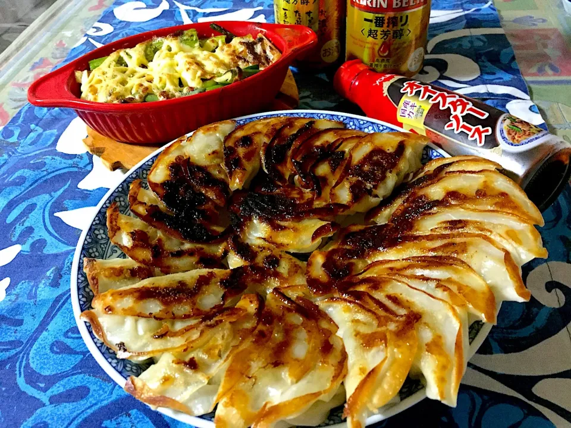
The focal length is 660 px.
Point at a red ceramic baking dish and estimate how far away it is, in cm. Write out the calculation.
Location: (175, 109)
Edge pixels: (30, 101), (311, 47)
Size in pixels = sqrt((311 - 30)^2 + (101 - 47)^2) = 286 px
Actual size ≈ 20.3 cm
Depth = focal length * actual size / size in pixels = 660 * 20.3 / 286 = 46.8 cm
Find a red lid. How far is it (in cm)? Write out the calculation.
Location: (347, 76)
Edge pixels: (338, 93), (358, 59)
Size in pixels = sqrt((358 - 338)^2 + (93 - 59)^2) = 39 px
Actual size ≈ 2.9 cm
Depth = focal length * actual size / size in pixels = 660 * 2.9 / 39 = 49.1 cm
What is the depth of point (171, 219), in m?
0.394
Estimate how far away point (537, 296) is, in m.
0.391
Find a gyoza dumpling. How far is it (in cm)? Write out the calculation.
Location: (419, 246)
Edge pixels: (316, 251), (517, 266)
Size in pixels = sqrt((517 - 316)^2 + (266 - 251)^2) = 202 px
Actual size ≈ 10.8 cm
Depth = focal length * actual size / size in pixels = 660 * 10.8 / 202 = 35.3 cm
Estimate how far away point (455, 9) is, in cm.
63.5
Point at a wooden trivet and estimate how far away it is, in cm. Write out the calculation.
Location: (137, 152)
Edge pixels: (92, 154), (297, 93)
Size in pixels = sqrt((297 - 92)^2 + (154 - 93)^2) = 214 px
Actual size ≈ 15.9 cm
Depth = focal length * actual size / size in pixels = 660 * 15.9 / 214 = 49.0 cm
